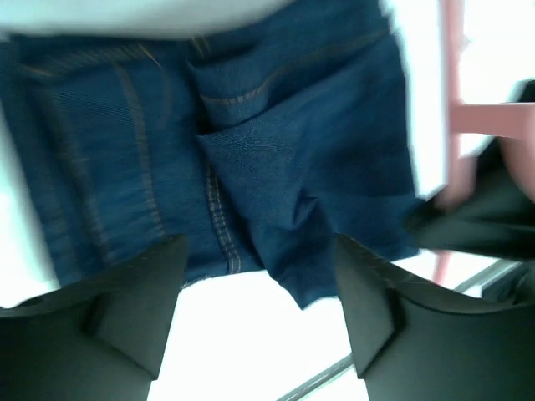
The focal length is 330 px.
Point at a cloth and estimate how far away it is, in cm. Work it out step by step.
Pixel: (276, 150)
Opposite edges: (30, 187), (407, 141)
Apparent size = √((407 - 30)² + (187 - 141)²) = 380 px
Physical size ≈ 27.1 cm
Distance = focal length × physical size / apparent size = 330 × 27.1 / 380 = 23.5 cm
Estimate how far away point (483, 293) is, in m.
0.49
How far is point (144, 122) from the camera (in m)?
0.21
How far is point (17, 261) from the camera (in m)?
0.21
